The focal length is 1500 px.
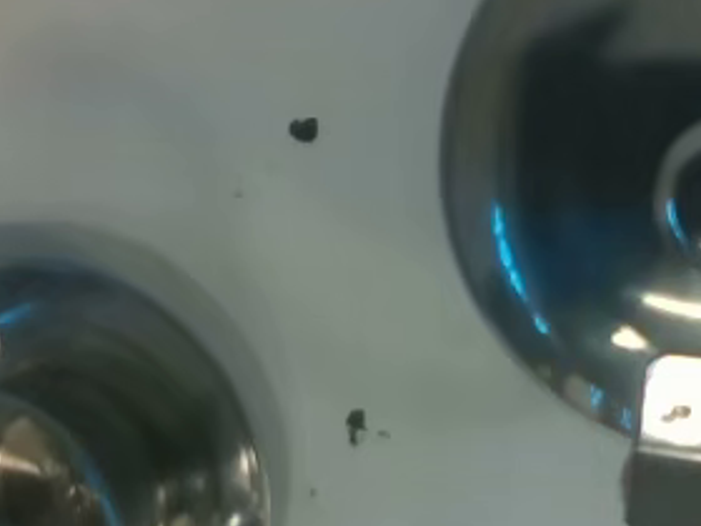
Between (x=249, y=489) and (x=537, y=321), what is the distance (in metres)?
0.11

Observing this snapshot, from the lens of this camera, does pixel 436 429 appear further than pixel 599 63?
Yes

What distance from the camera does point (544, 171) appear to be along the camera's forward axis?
0.19 metres

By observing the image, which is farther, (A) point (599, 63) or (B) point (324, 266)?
(B) point (324, 266)

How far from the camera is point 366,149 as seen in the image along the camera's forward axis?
0.28m

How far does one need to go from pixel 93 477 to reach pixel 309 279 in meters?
0.06

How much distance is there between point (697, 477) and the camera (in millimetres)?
178

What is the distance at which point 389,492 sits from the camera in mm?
291

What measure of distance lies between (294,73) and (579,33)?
103 mm

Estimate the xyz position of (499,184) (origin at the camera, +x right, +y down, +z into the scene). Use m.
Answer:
(0.019, -0.010, 0.196)

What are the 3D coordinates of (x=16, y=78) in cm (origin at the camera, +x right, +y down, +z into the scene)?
(-6.5, -3.6, 30.3)

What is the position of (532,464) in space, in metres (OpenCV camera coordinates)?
(0.034, 0.038, 0.282)

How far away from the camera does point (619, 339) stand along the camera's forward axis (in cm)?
18.7

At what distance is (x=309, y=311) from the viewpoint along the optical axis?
291 millimetres

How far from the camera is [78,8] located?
0.975ft

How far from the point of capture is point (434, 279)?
11.11 inches

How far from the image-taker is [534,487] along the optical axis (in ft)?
0.93

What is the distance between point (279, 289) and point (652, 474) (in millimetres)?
124
